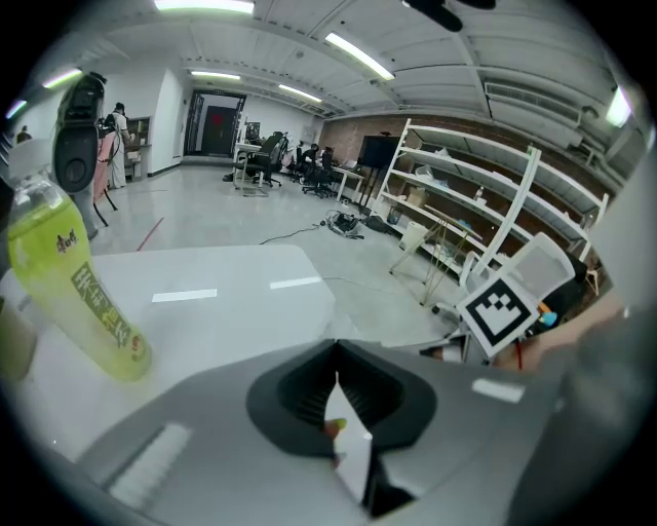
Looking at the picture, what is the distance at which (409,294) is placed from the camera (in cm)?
119.1

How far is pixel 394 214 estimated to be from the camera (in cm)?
242.6

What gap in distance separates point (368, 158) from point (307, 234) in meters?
2.687

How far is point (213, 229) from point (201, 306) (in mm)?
1257

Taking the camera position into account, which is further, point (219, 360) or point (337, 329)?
point (337, 329)

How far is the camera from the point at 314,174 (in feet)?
10.976

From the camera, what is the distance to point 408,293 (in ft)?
3.914

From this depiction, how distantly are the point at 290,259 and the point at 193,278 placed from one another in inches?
7.74

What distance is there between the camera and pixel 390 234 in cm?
248.6

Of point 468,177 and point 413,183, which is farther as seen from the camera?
point 413,183

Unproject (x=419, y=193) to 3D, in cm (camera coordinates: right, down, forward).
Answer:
(127.5, -103.3, 204.6)

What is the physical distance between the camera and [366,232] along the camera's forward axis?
218.0 cm

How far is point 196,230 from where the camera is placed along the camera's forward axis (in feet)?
3.259

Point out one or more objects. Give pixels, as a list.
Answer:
- bottle [72,289]

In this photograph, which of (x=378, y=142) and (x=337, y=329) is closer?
(x=337, y=329)

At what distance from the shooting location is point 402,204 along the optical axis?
268.6 cm

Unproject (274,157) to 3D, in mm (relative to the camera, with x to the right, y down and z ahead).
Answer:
(-1200, -2110, 2660)

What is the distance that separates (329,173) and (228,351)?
4.082m
